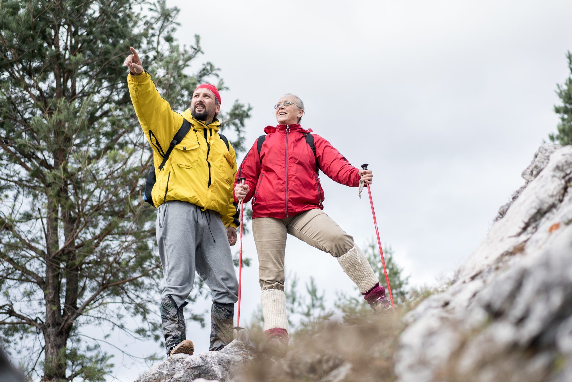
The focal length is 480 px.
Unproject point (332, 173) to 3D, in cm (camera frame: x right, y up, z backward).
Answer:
(43, 17, -450)

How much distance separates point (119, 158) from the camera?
7.75 m

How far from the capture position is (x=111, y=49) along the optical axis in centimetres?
955

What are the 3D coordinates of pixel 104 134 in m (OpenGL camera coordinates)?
(-3.34, 1.04, -8.91)

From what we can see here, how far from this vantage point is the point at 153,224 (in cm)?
859

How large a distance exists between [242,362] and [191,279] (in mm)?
909

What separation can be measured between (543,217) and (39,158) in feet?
28.3

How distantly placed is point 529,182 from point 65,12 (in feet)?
28.5

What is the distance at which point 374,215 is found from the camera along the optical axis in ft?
14.8

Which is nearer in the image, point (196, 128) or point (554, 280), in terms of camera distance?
point (554, 280)

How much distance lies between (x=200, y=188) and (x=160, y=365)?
1.51 m

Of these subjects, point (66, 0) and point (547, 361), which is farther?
point (66, 0)

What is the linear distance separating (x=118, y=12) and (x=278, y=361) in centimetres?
894

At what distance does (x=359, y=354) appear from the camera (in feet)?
7.91

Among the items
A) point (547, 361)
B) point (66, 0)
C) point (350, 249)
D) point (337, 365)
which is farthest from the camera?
point (66, 0)

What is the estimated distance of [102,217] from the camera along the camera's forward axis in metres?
8.48

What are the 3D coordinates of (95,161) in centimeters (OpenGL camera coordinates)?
(-308, 48, -786)

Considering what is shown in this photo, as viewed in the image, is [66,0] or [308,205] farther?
[66,0]

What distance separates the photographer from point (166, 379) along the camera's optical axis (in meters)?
3.73

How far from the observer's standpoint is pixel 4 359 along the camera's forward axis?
1.67 metres

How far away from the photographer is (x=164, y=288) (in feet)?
13.7

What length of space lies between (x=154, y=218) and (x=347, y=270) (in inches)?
207

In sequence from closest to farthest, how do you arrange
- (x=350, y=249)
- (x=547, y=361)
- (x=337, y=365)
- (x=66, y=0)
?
(x=547, y=361)
(x=337, y=365)
(x=350, y=249)
(x=66, y=0)
